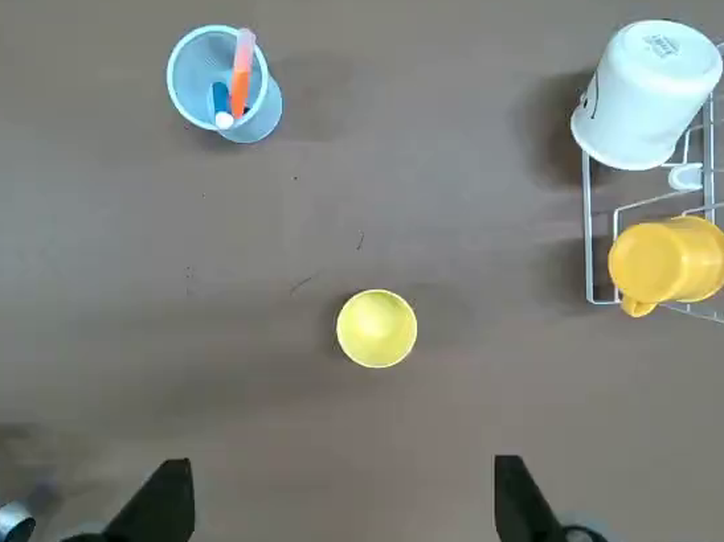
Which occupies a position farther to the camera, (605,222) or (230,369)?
(230,369)

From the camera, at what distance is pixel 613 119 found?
416 millimetres

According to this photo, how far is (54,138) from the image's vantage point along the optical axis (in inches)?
22.24

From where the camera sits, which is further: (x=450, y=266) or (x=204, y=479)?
(x=204, y=479)

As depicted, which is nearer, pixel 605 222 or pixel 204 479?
pixel 605 222

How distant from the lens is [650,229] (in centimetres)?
40.5

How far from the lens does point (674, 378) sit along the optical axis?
55.6 cm

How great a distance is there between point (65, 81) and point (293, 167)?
26.1 cm

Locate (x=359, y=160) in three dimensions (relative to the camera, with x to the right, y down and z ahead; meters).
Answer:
(-0.002, -0.118, 0.551)

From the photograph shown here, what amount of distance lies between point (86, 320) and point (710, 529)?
752 millimetres

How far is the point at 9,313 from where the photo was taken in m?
0.587

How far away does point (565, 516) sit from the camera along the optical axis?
57.7 cm

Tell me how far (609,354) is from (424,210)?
0.261 m

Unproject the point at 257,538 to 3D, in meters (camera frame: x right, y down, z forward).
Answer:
(-0.123, 0.317, 0.600)

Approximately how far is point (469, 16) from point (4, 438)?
0.705 m

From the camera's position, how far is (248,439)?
0.588 m

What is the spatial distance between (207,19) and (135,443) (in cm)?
47.9

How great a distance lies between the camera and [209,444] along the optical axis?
0.591 m

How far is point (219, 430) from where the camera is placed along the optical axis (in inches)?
23.19

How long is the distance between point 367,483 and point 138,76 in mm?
517

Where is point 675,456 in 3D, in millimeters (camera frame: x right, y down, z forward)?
(357, 211, 564)
